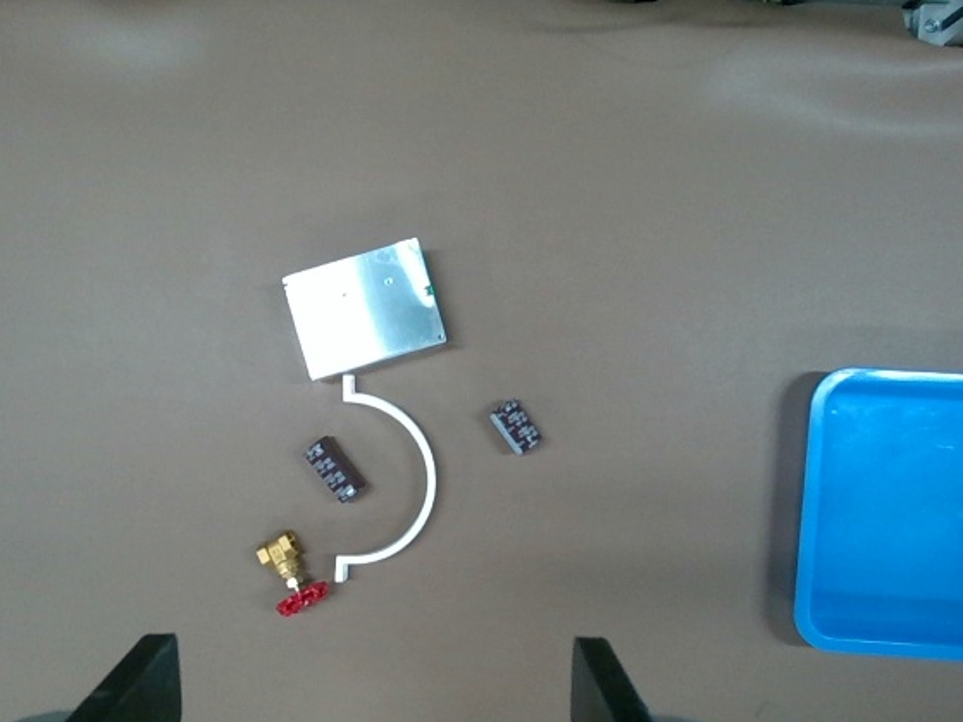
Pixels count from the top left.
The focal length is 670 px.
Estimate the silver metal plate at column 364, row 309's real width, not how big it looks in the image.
About 13 centimeters.
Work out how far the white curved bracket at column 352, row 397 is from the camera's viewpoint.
About 63 centimeters.
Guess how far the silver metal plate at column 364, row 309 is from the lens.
About 61 centimeters.
